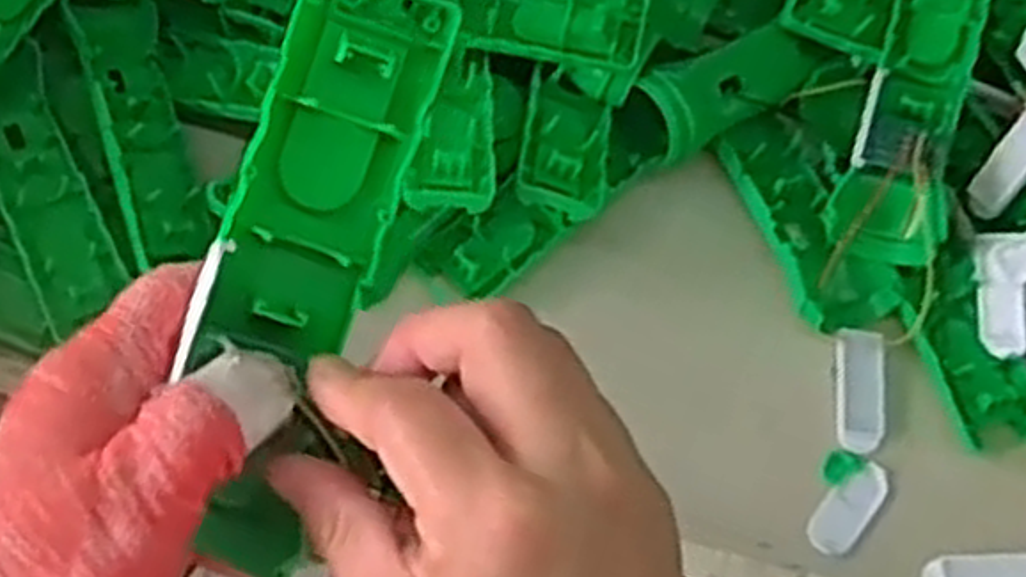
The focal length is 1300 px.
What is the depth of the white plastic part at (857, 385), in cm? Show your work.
Endpoints: (859, 330), (861, 456)
Physical span ≈ 6.0 cm
Span in the image = √((861 - 859)² + (456 - 330)²) = 126 px
Depth = focal length · physical span / span in the image = 1300 · 6.0 / 126 = 61.9 cm
